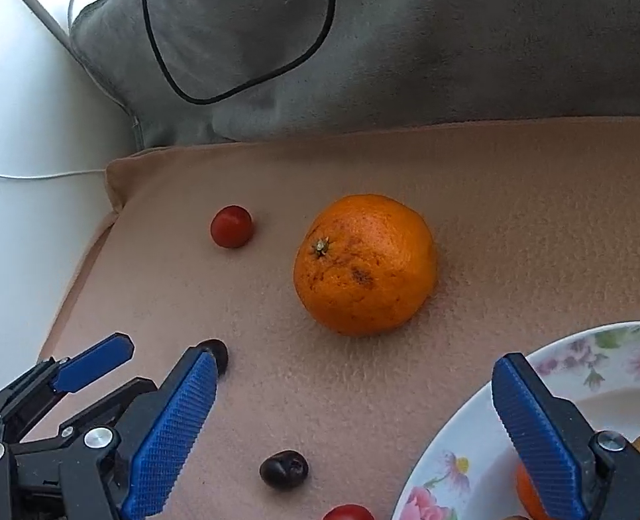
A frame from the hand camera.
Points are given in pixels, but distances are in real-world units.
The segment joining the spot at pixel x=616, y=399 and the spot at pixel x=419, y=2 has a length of 20.0 cm.
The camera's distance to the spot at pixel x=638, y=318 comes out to 14.5 cm.
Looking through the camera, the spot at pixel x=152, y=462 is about 7.3 cm away.
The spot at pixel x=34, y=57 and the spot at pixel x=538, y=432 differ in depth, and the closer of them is the spot at pixel x=538, y=432.
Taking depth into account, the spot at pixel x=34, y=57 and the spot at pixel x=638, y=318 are 55.4 cm apart.
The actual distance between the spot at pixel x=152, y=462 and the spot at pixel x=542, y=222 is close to 20.4 cm.
